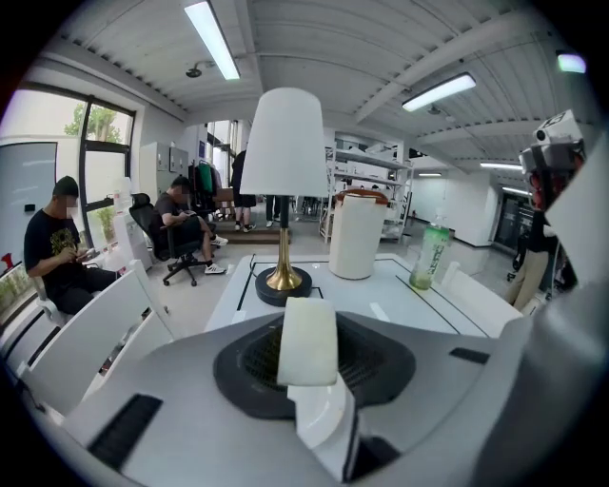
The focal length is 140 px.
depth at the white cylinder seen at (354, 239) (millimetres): 334
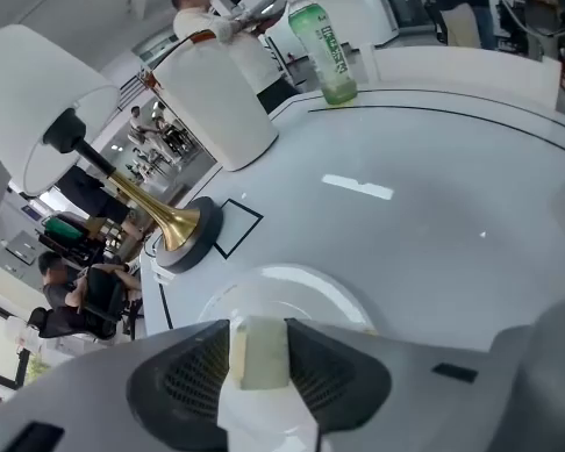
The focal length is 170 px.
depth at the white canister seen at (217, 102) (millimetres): 217
